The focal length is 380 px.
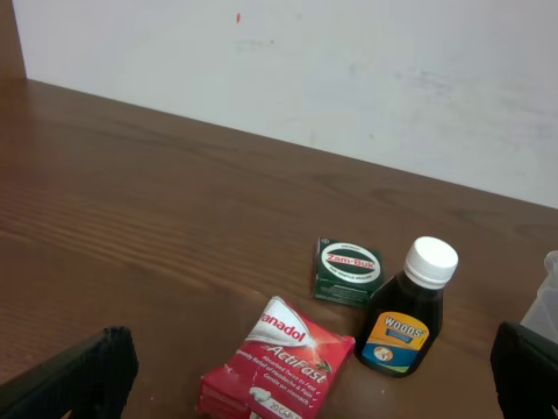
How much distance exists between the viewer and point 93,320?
0.287 metres

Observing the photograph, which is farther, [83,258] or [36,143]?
[36,143]

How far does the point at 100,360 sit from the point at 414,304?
204mm

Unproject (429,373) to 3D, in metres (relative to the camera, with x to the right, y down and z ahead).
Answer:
(0.119, 0.129, 0.289)

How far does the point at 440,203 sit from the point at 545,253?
0.481 feet

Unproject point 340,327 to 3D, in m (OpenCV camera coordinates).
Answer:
(0.052, 0.099, 0.315)

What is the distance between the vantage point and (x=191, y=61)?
592 mm

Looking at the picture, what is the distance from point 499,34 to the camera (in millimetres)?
480

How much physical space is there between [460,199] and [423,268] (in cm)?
37.6

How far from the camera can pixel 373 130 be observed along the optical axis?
58.2 centimetres

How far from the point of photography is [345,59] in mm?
540

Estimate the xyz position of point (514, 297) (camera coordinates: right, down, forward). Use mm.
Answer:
(249, 93, 380)

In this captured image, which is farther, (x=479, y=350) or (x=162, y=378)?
(x=479, y=350)

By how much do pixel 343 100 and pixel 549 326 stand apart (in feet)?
1.375

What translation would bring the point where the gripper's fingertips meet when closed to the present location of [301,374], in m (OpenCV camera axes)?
(0.009, 0.067, 0.135)

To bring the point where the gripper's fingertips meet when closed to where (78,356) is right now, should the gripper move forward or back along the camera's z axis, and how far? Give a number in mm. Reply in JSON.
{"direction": "back", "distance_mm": 18}

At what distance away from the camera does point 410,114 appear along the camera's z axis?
0.557m

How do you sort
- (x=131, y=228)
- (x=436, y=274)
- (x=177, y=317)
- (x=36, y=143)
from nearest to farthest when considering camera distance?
1. (x=436, y=274)
2. (x=177, y=317)
3. (x=131, y=228)
4. (x=36, y=143)

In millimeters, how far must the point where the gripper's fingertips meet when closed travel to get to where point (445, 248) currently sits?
174

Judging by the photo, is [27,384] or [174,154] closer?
[27,384]

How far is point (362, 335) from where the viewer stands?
0.282 meters

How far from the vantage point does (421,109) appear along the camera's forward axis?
55.1cm

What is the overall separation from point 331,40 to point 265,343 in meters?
0.443

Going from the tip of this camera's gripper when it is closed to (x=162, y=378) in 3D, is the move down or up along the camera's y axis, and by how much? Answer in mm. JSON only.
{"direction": "down", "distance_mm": 79}

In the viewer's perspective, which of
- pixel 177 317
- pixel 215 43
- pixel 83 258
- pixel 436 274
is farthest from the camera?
pixel 215 43

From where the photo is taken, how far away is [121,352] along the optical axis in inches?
3.62

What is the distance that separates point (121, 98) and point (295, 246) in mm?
440
